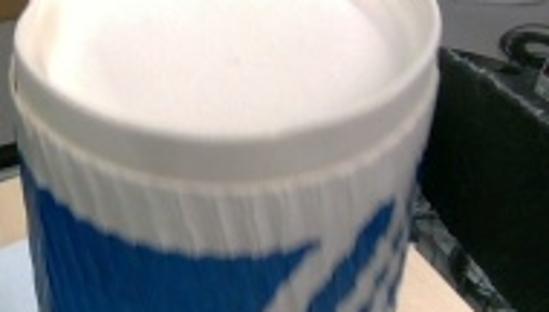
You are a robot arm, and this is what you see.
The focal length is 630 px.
[request] If I'm looking through this camera, how far away is point 160,301? Roughly is fine.
[reply] ~4 inches.
[request] How far off is the top cup @ 226,197 from whoever took this picture? Roughly is fine.
[reply] ~4 inches.
[request] Quick one: depth of point 148,157? Roughly is fine.
[reply] ~3 inches.
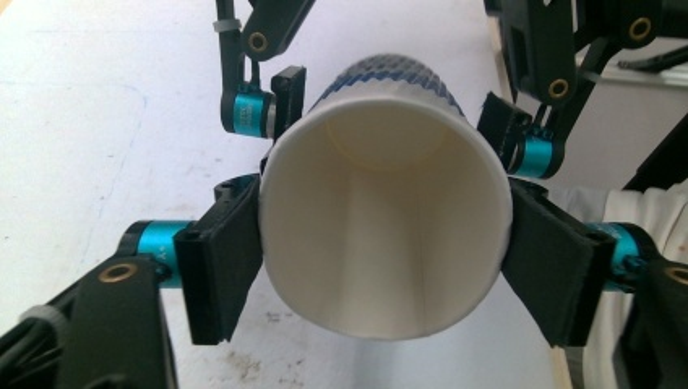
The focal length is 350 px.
[request] If I'm looking through this camera, how far away is point 524,326? Roughly is fine.
[reply] ~8 inches.
[request] How far off is point 583,362 from whoever took this picture? Roughly is fine.
[reply] ~10 inches.
[request] Quick one: depth of point 195,49? Roughly is fine.
[reply] ~13 inches.
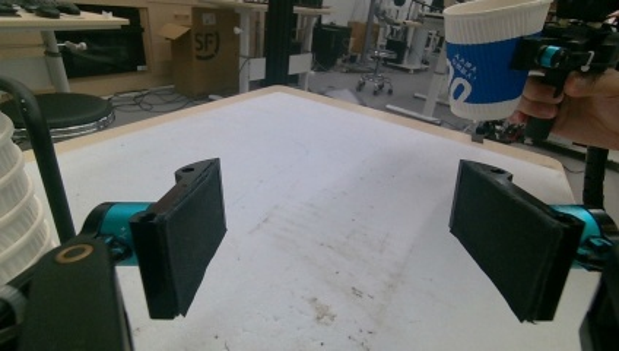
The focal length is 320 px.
[request] If I'm looking through this camera, how far away is point 190,157? Roughly is fine.
[reply] ~14 inches.
[request] How far off is the white mat @ 329,220 from whoever took this picture? Roughly is fine.
[reply] ~11 inches.
[request] Quick one: depth of point 187,280? Roughly is fine.
[reply] ~3 inches.
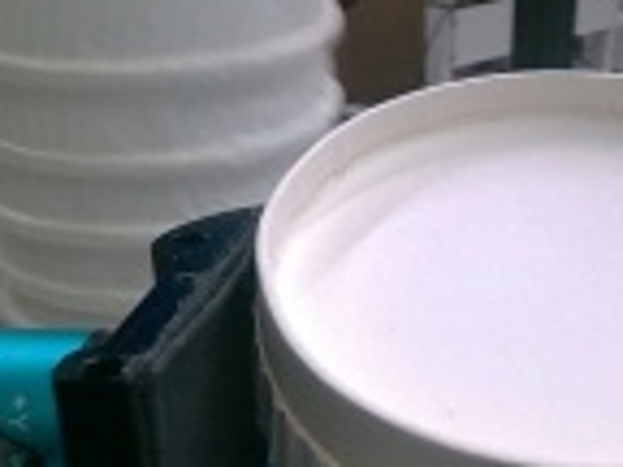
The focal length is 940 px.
[request] If I'm looking through this camera, how far away is point 387,79? Roughly is fine.
[reply] ~111 inches.
[request] How far off is point 413,19 from whoever took this picture? Roughly is fine.
[reply] ~110 inches.
[request] Quick one: depth of point 10,222? Roughly is fine.
[reply] ~8 inches.
